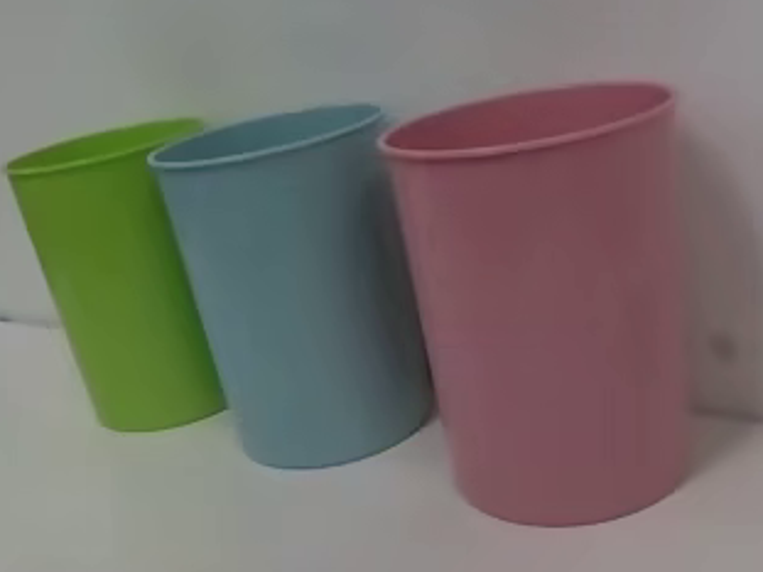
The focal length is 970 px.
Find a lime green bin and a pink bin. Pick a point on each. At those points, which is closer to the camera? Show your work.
Lime green bin: at (121, 273), depth ≈ 73.7 cm
Pink bin: at (548, 305), depth ≈ 50.4 cm
Compare the depths: 50.4 < 73.7
Closer to the camera: pink bin
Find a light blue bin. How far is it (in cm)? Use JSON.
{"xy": [305, 286], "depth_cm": 62.4}
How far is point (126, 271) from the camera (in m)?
0.737
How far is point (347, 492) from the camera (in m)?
0.643
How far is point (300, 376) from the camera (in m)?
0.651
